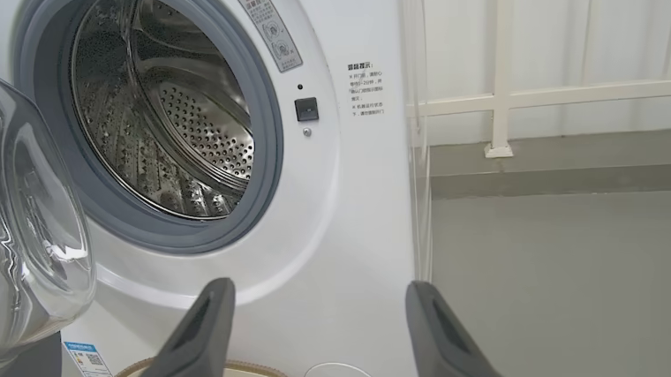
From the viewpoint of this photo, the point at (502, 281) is 0.85 meters away.
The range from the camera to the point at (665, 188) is 1.10 meters.
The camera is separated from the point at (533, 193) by 1.17 meters.
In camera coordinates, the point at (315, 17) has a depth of 0.37 meters.
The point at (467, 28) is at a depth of 1.15 meters.
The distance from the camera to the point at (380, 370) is 0.52 meters.
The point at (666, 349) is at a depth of 0.65 meters.
